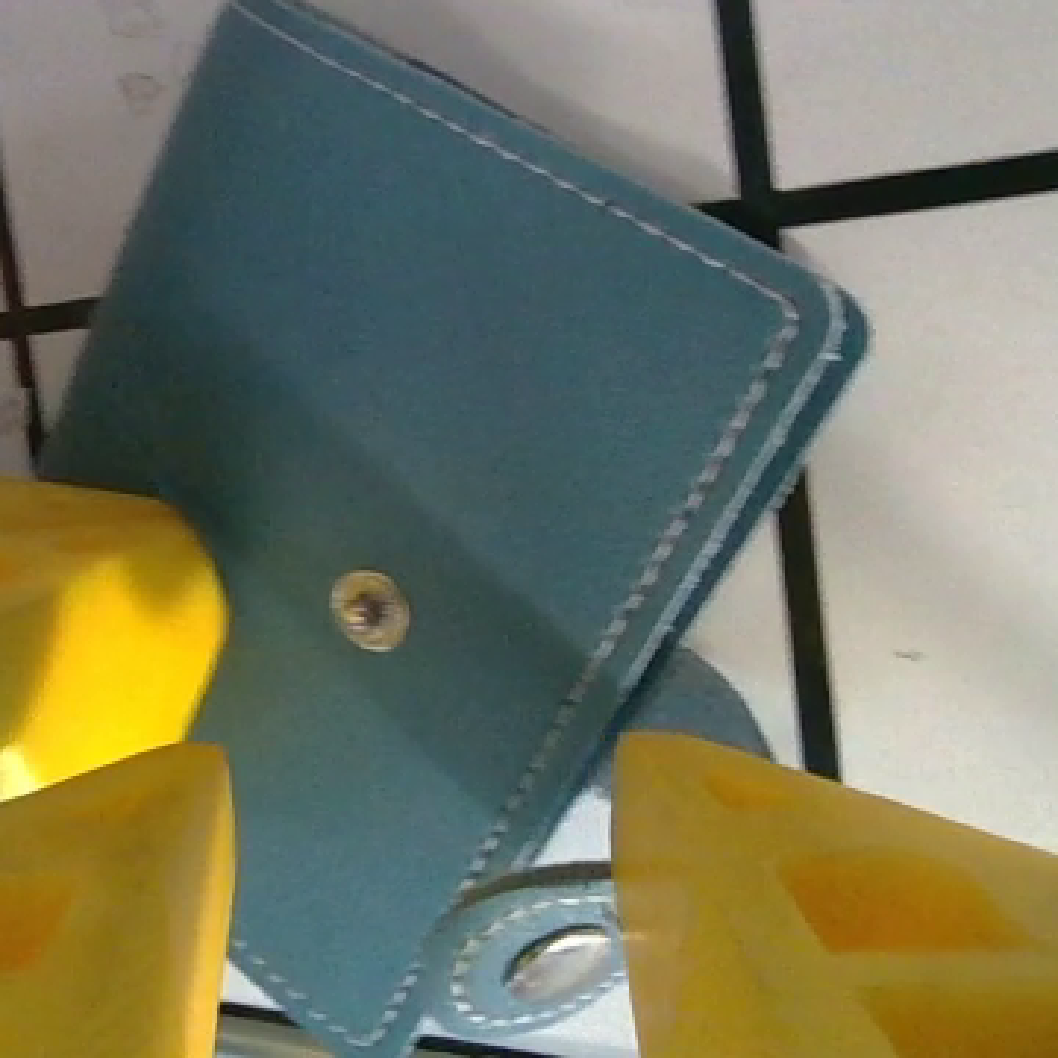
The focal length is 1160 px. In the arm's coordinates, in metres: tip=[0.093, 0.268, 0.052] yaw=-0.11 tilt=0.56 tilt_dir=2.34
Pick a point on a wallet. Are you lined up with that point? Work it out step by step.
Wallet: at (468, 401)
Going straight down, the gripper lands at: (529, 690)
Gap right in the image ≈ -0.006 m
Gap up in the image ≈ 0.028 m
Image right, in the arm's axes = (cos(yaw), sin(yaw)) = (cos(-0.11), sin(-0.11)) = (0.994, -0.110)
Image up, in the arm's axes = (-sin(yaw), cos(yaw)) = (0.110, 0.994)
Move = gap right × image right + gap up × image up = -0.006 × (0.994, -0.110) + 0.028 × (0.110, 0.994) = (-0.003, 0.028) m
Goal = tip + move = (0.093, 0.268) + (-0.003, 0.028) = (0.090, 0.296) m
Distance to move = √((-0.003)² + 0.028²) = 0.028 m
Lined up (within 0.02 m)? 0.028 ≥ 0.02, so no
